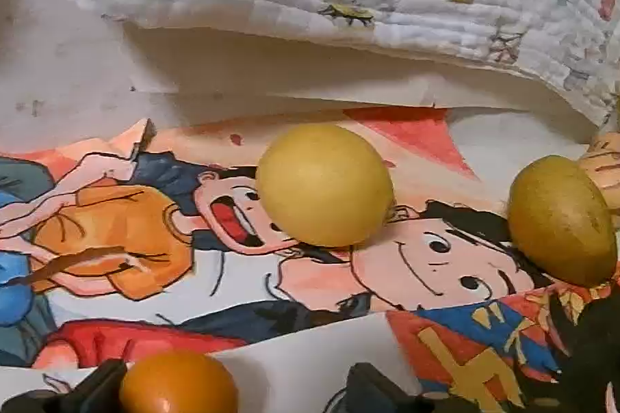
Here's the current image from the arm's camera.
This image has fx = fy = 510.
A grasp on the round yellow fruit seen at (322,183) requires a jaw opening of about 55 mm.
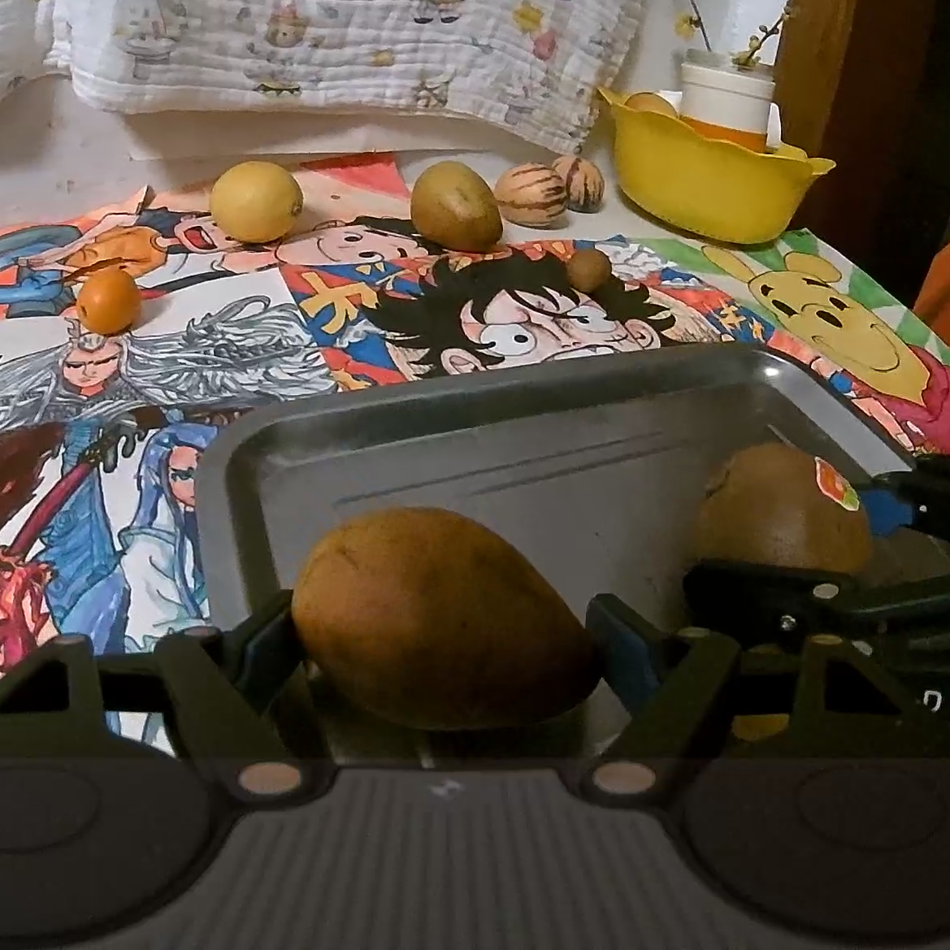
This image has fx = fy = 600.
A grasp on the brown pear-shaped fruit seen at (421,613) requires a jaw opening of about 60 mm.
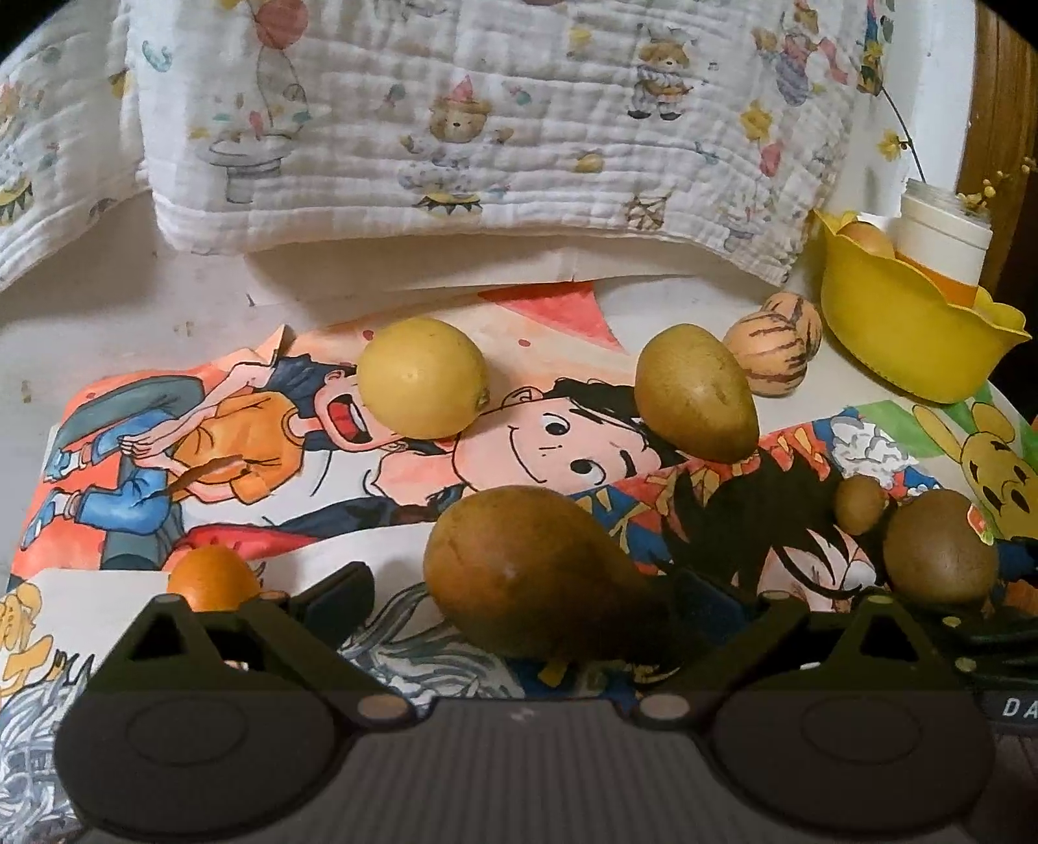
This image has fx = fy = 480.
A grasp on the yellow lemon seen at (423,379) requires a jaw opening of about 59 mm.
